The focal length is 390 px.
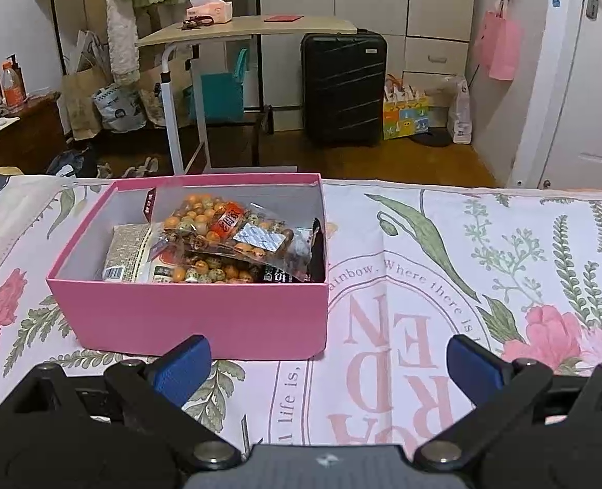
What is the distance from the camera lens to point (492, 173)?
1615mm

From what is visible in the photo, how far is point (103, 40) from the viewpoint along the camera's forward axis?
152.9cm

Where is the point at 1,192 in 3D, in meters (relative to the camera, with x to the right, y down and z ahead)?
(-0.699, -0.122, 0.698)

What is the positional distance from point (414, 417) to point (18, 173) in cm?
117.1

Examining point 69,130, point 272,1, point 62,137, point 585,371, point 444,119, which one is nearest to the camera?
point 585,371

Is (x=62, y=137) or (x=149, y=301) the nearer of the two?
(x=149, y=301)

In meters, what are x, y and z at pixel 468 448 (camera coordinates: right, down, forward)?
(0.030, 0.037, 0.059)

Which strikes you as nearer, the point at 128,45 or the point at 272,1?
the point at 128,45

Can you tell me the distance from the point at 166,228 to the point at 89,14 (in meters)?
1.814

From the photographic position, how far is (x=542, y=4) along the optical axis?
100.3 cm

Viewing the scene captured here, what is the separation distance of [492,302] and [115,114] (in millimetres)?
1666

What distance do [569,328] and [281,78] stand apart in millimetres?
1671

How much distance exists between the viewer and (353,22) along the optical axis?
5.239ft

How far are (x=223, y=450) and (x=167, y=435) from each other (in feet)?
0.042

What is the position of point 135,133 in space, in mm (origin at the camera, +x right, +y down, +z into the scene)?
(-795, -530, 1684)

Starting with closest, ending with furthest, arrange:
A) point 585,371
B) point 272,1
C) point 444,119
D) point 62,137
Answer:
point 585,371
point 62,137
point 272,1
point 444,119

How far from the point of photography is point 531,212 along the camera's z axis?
58.8 centimetres

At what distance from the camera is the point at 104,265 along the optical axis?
46.1 cm

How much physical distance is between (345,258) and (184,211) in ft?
0.725

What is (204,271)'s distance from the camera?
416 mm

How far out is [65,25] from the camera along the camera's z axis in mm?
1398

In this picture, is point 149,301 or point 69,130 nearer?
point 149,301

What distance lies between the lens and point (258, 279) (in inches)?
17.25
